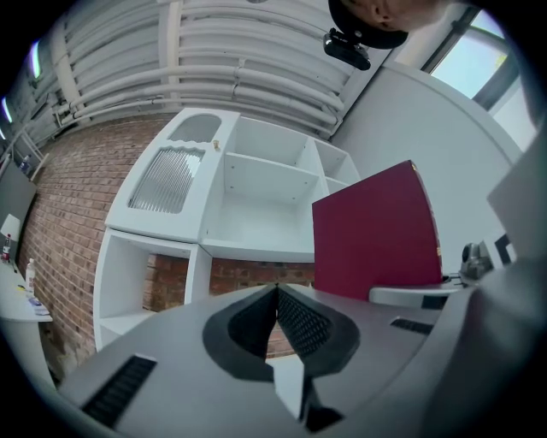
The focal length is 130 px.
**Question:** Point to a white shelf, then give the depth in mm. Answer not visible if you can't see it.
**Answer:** (256, 204), 646 mm

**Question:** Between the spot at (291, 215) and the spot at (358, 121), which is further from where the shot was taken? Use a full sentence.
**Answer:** Seen from the camera, of the spot at (358, 121) and the spot at (291, 215) the further one is the spot at (358, 121).

